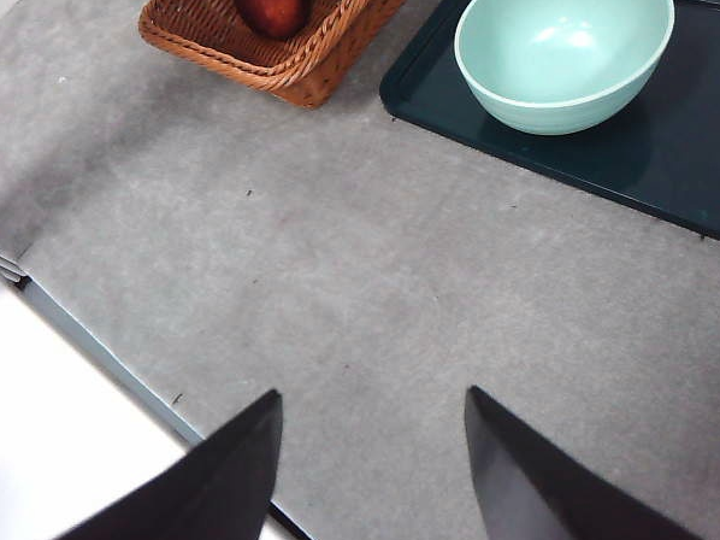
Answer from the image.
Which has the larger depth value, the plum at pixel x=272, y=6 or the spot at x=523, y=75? the plum at pixel x=272, y=6
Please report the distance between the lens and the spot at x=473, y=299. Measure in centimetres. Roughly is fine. 32 cm
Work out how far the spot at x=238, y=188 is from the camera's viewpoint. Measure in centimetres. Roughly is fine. 42 cm
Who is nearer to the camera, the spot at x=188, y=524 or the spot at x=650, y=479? the spot at x=188, y=524
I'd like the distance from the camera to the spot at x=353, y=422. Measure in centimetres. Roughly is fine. 31 cm
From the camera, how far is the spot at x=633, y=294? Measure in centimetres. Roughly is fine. 29 cm
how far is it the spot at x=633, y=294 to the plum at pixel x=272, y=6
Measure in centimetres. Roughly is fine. 34 cm
